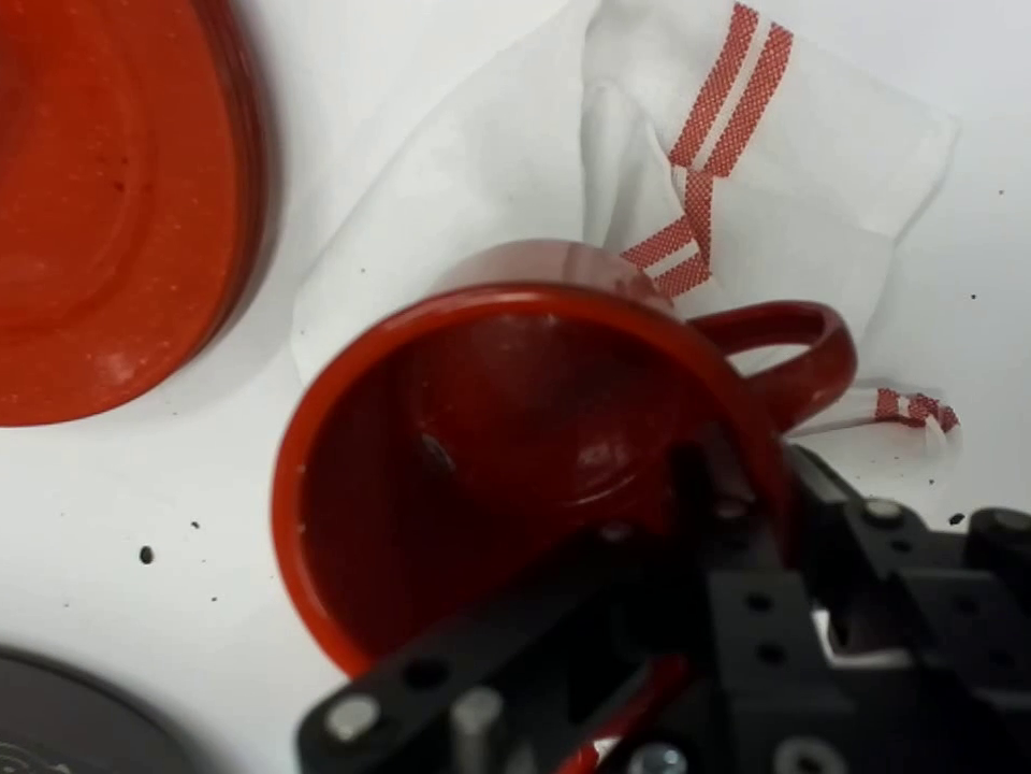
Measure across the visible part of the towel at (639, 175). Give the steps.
Actual size ≈ 21.1 cm
Endpoints: (362, 196), (950, 153)
Apparent size = √((950 - 362)² + (196 - 153)²) = 590 px
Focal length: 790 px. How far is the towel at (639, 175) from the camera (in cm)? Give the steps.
Depth = focal length × actual size / apparent size = 790 × 21.1 / 590 = 28.3 cm
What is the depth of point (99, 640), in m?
0.455
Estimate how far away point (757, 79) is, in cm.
27.0
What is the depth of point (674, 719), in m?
0.089
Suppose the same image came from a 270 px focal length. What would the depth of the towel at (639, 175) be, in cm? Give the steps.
Depth = focal length × actual size / apparent size = 270 × 21.1 / 590 = 9.7 cm
